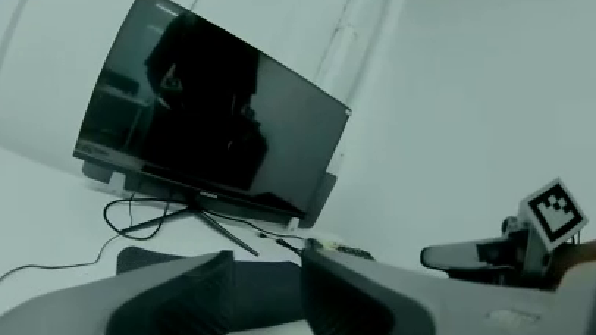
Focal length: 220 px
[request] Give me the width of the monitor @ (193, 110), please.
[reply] I'd estimate 38.4 centimetres.
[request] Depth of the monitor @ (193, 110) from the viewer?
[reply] Close to 45.6 centimetres.
